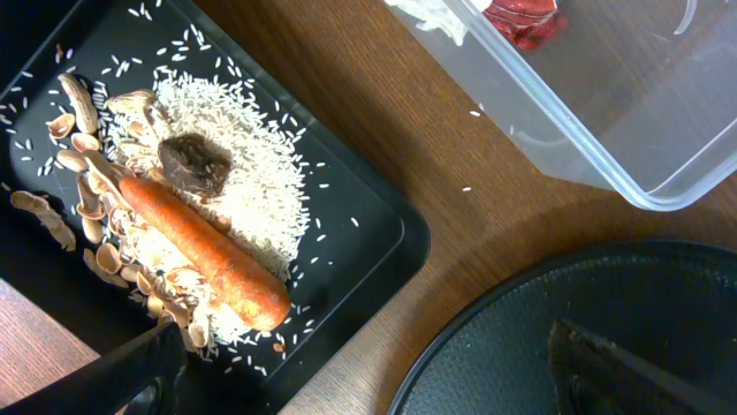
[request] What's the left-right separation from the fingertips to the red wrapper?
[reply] 94 mm to the right.
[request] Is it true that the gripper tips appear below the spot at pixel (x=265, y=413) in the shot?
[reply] No.
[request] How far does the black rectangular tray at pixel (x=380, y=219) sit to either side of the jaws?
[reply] 7 mm to the right.
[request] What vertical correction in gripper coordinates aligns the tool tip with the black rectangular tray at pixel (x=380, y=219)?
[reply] 44 mm down.
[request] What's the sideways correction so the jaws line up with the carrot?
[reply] 100 mm to the left.
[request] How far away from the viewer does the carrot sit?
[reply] Approximately 224 mm.
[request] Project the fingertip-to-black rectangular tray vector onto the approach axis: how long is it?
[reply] Approximately 151 mm.
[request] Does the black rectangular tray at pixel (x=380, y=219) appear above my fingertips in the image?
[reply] Yes.
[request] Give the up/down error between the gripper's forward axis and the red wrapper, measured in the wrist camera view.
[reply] 77 mm up.
